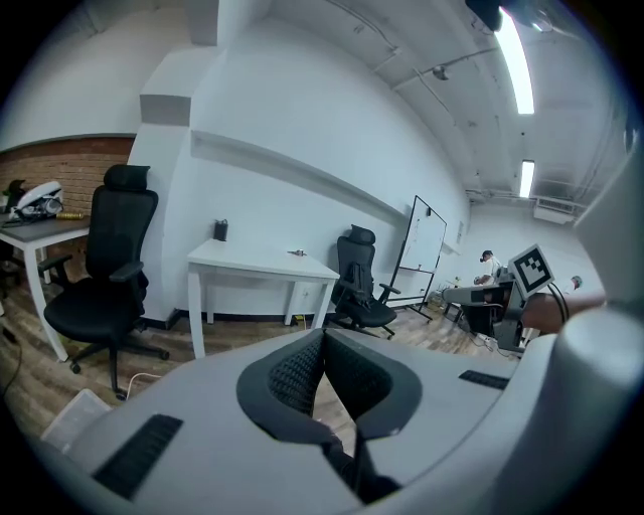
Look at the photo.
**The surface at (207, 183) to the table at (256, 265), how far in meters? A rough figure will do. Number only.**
0.9

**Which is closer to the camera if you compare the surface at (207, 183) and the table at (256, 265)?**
table at (256, 265)

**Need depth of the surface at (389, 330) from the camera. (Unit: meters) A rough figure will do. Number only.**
1.8

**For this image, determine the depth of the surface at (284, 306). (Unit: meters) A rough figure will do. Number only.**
1.6

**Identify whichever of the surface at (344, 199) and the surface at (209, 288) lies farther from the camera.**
surface at (344, 199)

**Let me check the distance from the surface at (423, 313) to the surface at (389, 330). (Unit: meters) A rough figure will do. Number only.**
1.4

